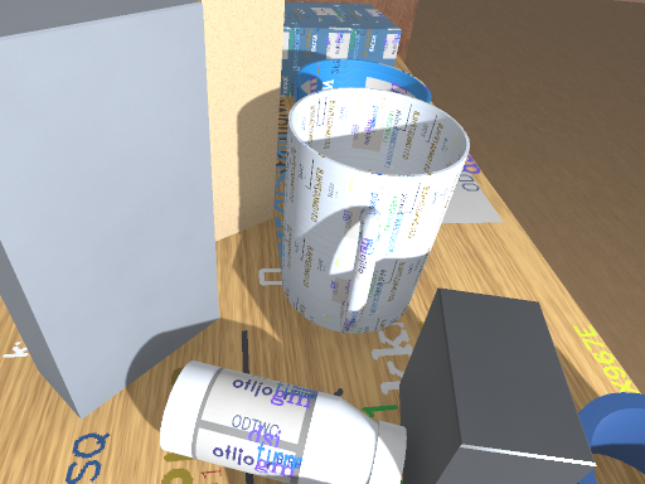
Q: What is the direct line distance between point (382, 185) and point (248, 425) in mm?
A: 125
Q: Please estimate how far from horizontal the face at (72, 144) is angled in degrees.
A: 90
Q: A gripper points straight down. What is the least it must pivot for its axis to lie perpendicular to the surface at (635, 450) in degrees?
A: 90
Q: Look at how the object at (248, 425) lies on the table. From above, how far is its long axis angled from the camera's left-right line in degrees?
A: 12
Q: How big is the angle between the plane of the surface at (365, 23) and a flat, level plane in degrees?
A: 1
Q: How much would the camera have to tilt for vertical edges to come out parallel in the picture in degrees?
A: 41
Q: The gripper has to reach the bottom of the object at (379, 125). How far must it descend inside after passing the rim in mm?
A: 117
